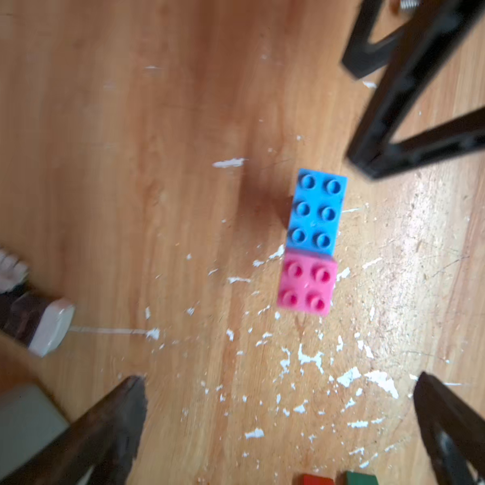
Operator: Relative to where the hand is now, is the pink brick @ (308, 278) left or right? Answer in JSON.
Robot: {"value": "right"}
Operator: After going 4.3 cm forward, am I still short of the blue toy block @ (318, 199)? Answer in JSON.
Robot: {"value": true}
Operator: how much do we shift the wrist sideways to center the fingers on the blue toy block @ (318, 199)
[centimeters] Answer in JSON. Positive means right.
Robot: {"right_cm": 2.6}
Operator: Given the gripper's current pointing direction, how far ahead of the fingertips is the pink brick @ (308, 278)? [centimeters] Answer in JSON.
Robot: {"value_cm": 6.8}
